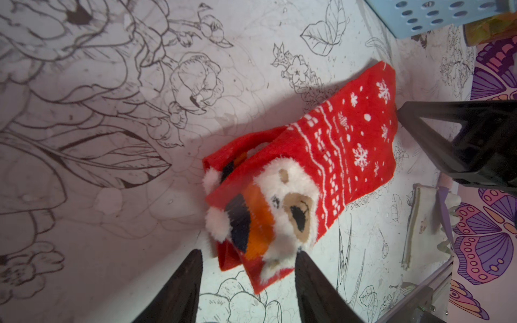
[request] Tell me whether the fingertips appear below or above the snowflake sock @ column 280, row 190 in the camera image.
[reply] below
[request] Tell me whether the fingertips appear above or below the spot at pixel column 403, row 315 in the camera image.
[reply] above
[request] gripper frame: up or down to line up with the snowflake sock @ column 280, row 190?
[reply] up
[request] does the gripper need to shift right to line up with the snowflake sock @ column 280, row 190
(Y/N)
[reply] Y
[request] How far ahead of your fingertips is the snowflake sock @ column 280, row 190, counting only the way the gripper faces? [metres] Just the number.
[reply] 0.017
